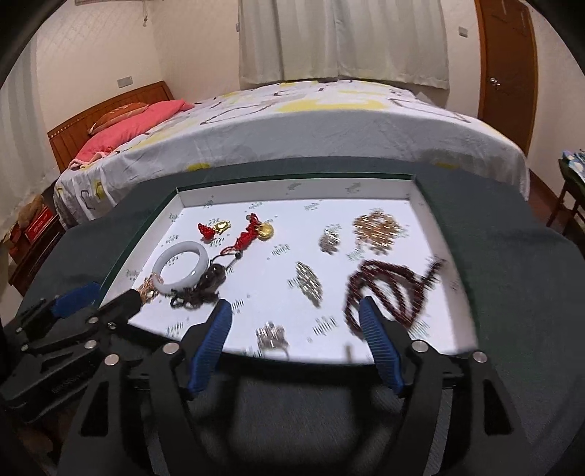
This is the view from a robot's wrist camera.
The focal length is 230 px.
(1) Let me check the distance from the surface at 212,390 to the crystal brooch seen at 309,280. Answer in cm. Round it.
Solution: Close to 12 cm.
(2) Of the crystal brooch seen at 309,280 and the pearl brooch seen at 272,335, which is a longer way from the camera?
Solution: The crystal brooch lies farther out.
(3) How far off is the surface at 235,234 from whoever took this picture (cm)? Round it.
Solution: 25 cm, roughly.
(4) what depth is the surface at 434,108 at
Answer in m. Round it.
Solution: The depth is 0.47 m.
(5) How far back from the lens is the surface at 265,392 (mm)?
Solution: Approximately 128 mm.
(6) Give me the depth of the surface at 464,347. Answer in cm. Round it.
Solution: Close to 11 cm.
